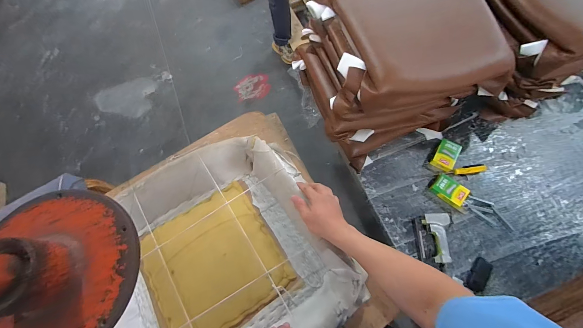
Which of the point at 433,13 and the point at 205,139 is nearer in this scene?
the point at 205,139

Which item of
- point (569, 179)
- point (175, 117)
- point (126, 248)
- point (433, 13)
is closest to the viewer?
point (126, 248)

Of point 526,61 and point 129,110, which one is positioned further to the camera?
point 129,110

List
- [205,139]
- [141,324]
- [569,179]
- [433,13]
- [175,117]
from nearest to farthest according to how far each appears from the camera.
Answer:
1. [141,324]
2. [205,139]
3. [433,13]
4. [569,179]
5. [175,117]

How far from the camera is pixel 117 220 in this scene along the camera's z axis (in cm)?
23.3

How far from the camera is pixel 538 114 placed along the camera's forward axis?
1045mm

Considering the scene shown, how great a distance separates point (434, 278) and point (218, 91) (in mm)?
1990

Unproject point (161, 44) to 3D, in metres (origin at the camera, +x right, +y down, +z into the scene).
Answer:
(-1.152, -1.056, 2.298)

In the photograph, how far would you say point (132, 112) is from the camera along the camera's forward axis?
6.696 feet

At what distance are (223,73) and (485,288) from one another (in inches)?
82.44

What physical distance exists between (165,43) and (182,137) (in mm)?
982

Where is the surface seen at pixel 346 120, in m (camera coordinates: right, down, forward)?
(0.187, -0.147, 0.881)

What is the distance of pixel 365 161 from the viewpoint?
1013 millimetres

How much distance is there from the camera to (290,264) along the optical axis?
2.080ft

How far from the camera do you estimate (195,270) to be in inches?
24.32

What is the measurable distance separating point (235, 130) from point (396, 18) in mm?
670

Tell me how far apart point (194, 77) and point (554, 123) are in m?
2.221

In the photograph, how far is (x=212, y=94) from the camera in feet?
6.742

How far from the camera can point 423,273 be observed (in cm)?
43.4

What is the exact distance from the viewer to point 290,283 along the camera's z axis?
616 millimetres

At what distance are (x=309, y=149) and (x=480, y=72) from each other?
1.416 meters

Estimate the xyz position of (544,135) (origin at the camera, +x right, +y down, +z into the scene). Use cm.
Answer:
(98.8, -11.0, 101.4)

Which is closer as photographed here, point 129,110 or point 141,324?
point 141,324
